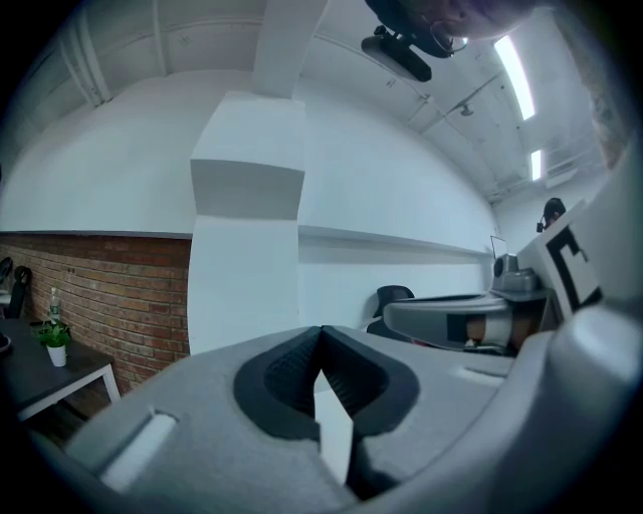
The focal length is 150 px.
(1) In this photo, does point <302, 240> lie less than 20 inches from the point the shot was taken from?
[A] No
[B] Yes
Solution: [A] No
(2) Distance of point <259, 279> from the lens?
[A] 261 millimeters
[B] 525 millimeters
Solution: [B] 525 millimeters
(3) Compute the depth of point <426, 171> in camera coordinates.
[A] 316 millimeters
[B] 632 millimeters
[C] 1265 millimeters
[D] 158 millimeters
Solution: [C] 1265 millimeters
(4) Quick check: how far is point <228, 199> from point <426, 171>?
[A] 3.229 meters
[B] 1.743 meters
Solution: [B] 1.743 meters
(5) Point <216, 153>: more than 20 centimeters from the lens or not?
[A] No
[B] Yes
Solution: [B] Yes
